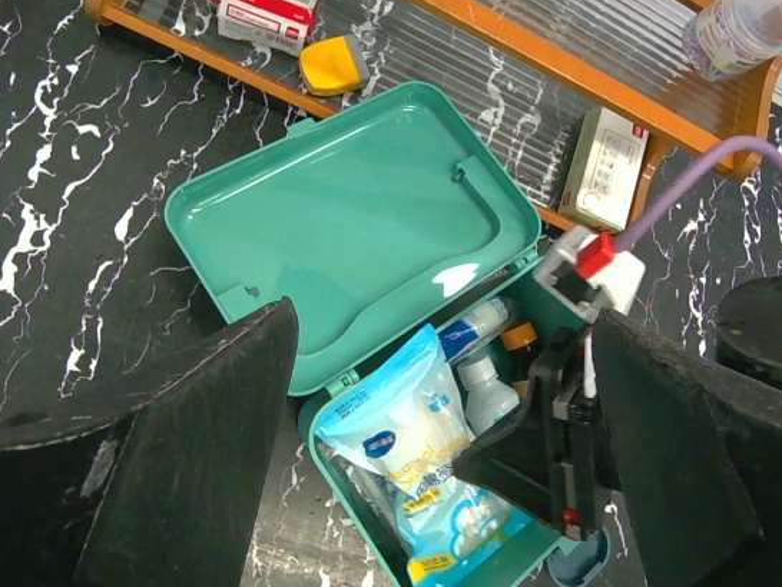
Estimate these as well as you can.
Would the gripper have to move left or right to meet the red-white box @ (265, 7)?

Left.

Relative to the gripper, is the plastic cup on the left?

Nope.

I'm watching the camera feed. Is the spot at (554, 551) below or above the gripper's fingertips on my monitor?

Below.

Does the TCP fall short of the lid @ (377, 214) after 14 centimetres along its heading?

Yep.

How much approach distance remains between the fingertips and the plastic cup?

About 29.0 centimetres.

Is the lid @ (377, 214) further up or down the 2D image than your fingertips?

Up.

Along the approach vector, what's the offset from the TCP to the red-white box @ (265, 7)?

About 35.1 centimetres.

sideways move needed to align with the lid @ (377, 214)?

Left by 5.0 centimetres.

